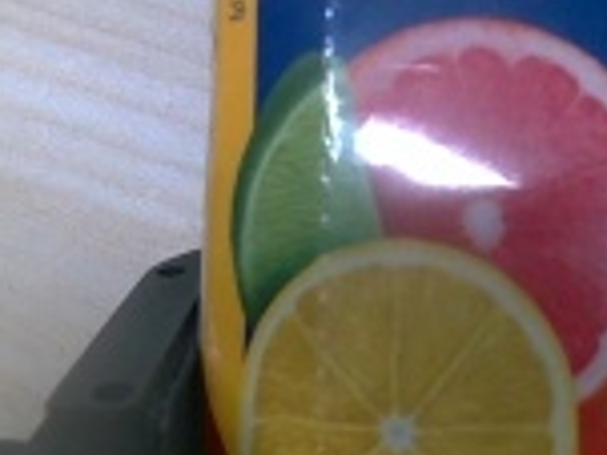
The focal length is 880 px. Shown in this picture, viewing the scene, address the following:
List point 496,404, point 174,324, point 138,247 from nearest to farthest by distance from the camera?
point 496,404, point 174,324, point 138,247

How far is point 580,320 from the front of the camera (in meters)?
0.060

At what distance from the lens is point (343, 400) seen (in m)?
0.063

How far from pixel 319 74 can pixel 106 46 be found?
0.083 m

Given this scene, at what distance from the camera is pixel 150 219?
0.135 m

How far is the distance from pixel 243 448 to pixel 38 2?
10.1cm

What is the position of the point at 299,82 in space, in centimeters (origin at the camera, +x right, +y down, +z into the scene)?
(0.0, -1.1, 6.6)

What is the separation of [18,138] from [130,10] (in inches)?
1.04

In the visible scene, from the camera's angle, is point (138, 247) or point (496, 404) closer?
point (496, 404)

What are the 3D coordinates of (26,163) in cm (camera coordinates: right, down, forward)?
(-4.2, -1.0, 14.0)

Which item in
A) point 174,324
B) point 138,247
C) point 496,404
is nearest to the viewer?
point 496,404

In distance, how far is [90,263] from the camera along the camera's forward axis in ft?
0.447

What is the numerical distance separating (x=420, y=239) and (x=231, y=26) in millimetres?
23

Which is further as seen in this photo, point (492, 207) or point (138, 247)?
point (138, 247)

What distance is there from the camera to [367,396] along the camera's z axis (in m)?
0.062

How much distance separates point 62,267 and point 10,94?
29mm

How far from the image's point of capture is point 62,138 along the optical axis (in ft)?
0.458

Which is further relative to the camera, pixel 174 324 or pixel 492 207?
pixel 174 324

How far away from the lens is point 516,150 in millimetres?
62

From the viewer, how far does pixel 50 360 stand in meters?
0.136

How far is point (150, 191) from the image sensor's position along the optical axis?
13.6cm

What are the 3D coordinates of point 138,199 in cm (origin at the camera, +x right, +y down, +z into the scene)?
(-2.4, -0.4, 13.6)
